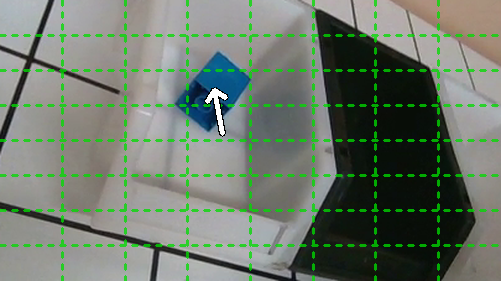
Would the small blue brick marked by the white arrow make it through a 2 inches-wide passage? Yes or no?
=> Yes
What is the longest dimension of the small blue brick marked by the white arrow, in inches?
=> 1.9 inches
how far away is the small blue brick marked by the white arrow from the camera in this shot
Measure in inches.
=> 12.8 inches
